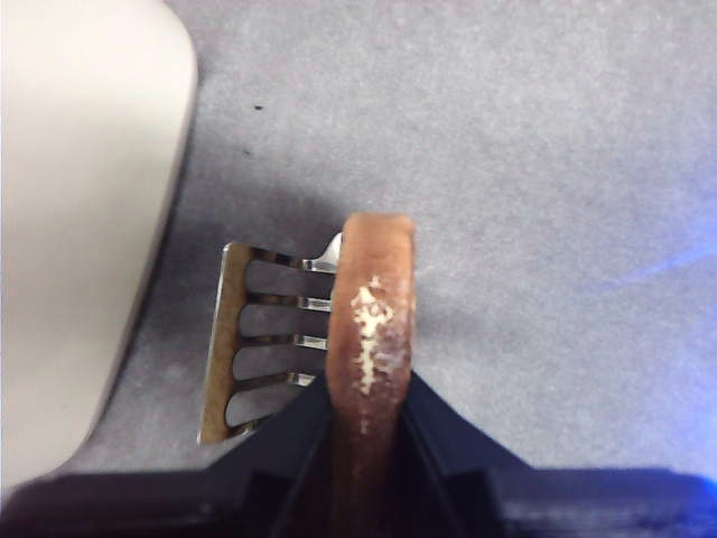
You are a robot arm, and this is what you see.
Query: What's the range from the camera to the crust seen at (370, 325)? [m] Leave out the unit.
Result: 0.10
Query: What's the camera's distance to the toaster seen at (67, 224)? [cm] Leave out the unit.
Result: 20
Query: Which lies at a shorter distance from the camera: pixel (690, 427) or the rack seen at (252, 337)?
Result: pixel (690, 427)
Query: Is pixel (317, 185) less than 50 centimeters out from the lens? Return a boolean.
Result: true
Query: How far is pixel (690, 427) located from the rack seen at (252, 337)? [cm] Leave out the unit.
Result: 21
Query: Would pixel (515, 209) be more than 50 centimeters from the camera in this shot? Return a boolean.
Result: false
